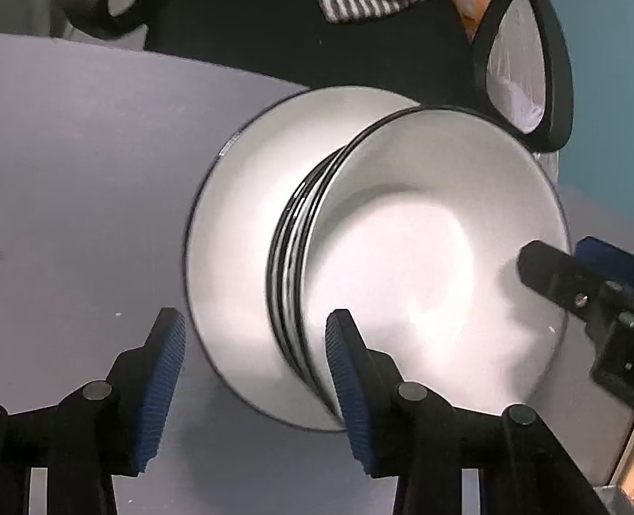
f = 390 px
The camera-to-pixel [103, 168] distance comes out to one hundred eighty-two millimetres.
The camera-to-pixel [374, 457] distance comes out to seventy-four millimetres.
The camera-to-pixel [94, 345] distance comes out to one hundred eighty-five millimetres.
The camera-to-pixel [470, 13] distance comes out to six hundred seventy-eight millimetres.
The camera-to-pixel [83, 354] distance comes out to one hundred eighty-three millimetres.
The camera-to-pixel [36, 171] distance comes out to one hundred seventy millimetres.
